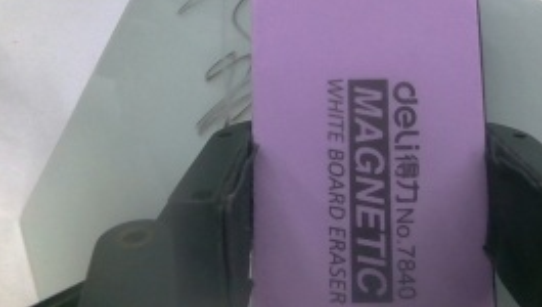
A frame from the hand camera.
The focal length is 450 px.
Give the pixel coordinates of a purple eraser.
(x=365, y=160)
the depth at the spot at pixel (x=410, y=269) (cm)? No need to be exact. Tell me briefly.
The spot at pixel (x=410, y=269) sits about 9 centimeters away.
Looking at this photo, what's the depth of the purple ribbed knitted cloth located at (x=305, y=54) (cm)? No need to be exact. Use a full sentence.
I'd need a view that shows the purple ribbed knitted cloth, and this one doesn't.
